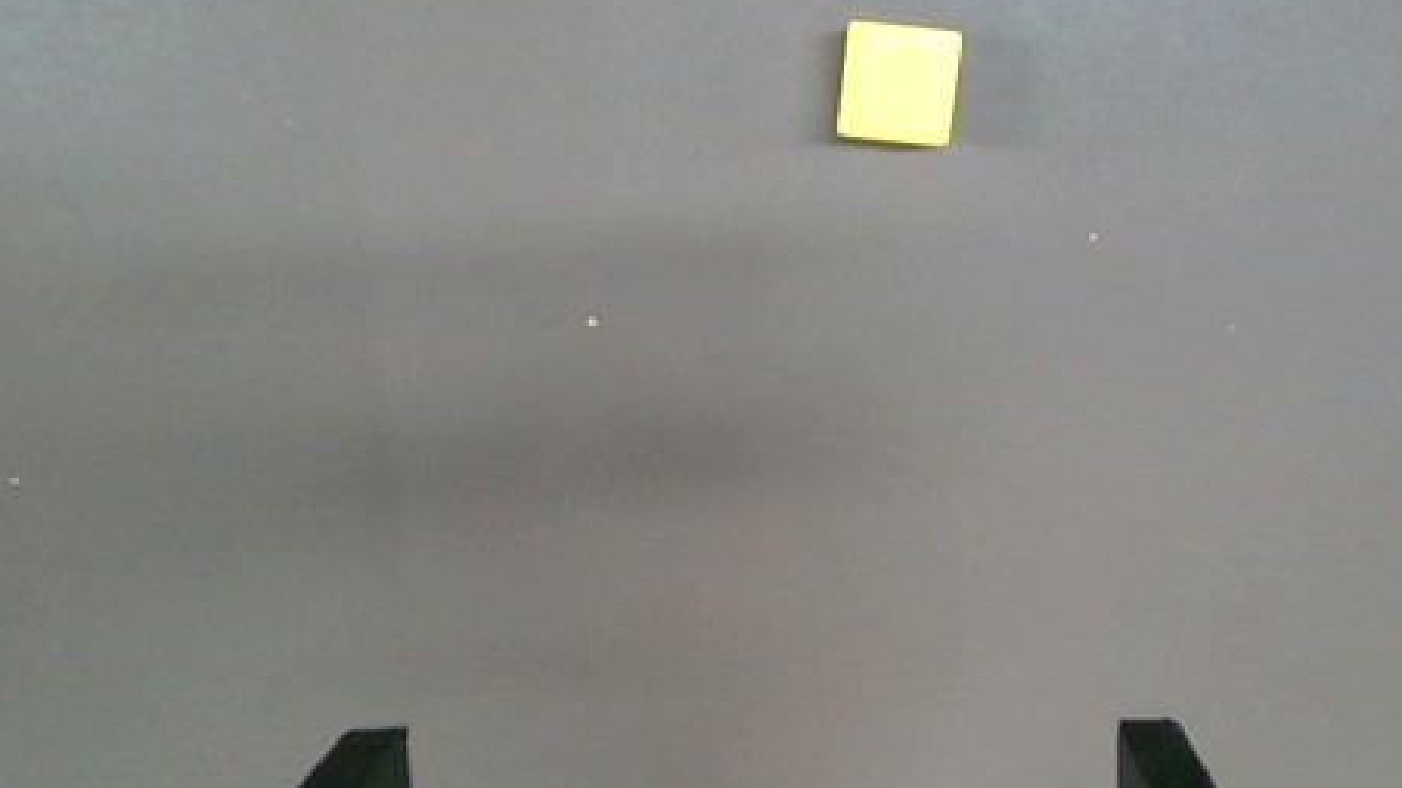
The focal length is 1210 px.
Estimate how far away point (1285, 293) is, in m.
0.579
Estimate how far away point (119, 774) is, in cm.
64.9
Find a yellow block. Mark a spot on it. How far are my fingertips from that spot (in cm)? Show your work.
Where the fingertips would meet: pixel (766, 746), depth ≈ 16.4 cm
Yellow block: pixel (904, 69), depth ≈ 52.4 cm
Ahead = object depth - fingertip depth = 52.4 - 16.4 = 36.0 cm
Right of the fingertips ≈ 3.6 cm
Down from the fingertips ≈ -16.4 cm
Distance = √(ahead² + right² + down²) = √(36.0² + 3.6² + (-16.4)²) = 39.7 cm
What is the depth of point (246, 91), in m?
0.577
